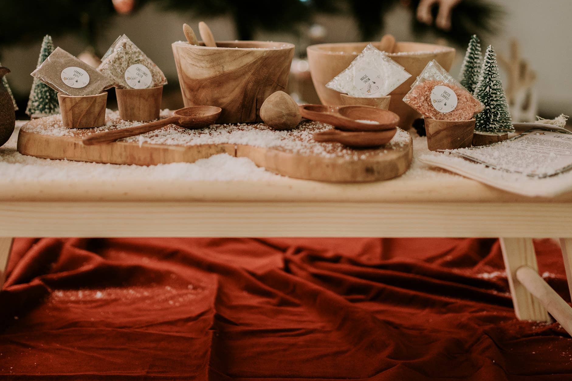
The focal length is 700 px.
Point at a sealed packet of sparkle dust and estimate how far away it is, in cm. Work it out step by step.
Location: (369, 75)
Edges: (326, 84), (404, 68)
Apparent span = √((404 − 326)² + (84 − 68)²) = 80 px
True span ≈ 7.7 cm
Distance = focal length × true span / apparent span = 700 × 7.7 / 80 = 67.4 cm
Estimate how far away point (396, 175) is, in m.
0.57
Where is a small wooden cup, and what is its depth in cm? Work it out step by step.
Location: (367, 101)
Edges: (341, 99), (389, 102)
Apparent span = √((389 − 341)² + (102 − 99)²) = 48 px
True span ≈ 4.5 cm
Distance = focal length × true span / apparent span = 700 × 4.5 / 48 = 65.6 cm
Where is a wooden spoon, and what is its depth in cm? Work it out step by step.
Location: (175, 118)
Edges: (82, 142), (220, 111)
Apparent span = √((220 − 82)² + (142 − 111)²) = 141 px
True span ≈ 13.3 cm
Distance = focal length × true span / apparent span = 700 × 13.3 / 141 = 66.0 cm
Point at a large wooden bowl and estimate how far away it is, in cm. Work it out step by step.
Location: (401, 55)
Edges: (310, 69), (450, 66)
Apparent span = √((450 − 310)² + (69 − 66)²) = 140 px
True span ≈ 14.8 cm
Distance = focal length × true span / apparent span = 700 × 14.8 / 140 = 74.0 cm
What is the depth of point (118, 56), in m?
0.68
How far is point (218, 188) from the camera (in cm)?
55.5
